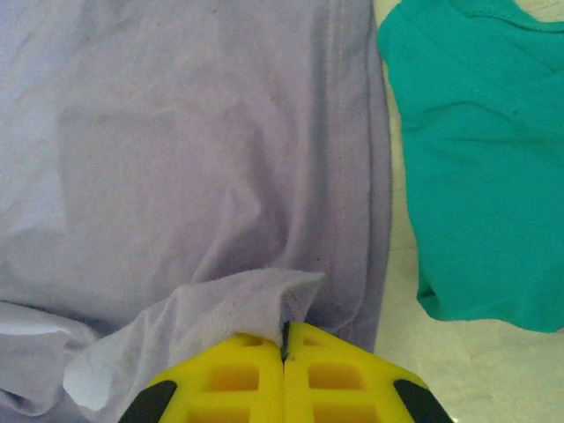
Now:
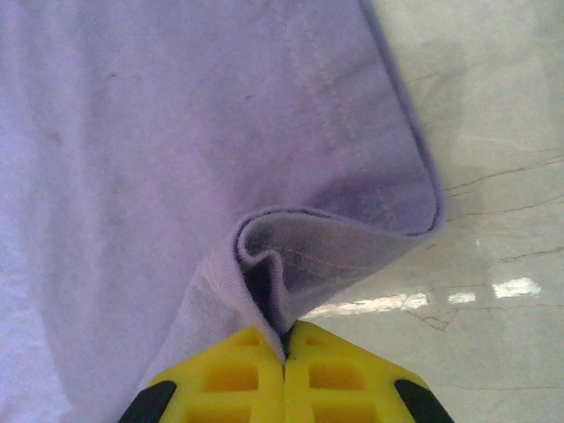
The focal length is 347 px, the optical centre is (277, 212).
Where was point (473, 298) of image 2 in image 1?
out of view
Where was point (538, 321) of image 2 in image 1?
out of view
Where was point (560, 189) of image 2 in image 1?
out of view
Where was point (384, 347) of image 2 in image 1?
out of view
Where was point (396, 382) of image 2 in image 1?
on the gripper
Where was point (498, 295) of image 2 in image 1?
out of view
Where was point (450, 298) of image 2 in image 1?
out of view
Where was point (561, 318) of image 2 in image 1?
out of view
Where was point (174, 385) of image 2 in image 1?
on the gripper
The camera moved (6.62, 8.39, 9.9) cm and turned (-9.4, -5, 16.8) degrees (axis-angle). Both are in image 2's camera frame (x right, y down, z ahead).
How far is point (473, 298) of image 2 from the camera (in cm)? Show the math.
Same point in image 1: out of view, so can't triangulate
Estimated depth ≈ 11.2 cm
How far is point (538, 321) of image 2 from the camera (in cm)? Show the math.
Same point in image 1: out of view, so can't triangulate
Estimated depth ≈ 10.8 cm
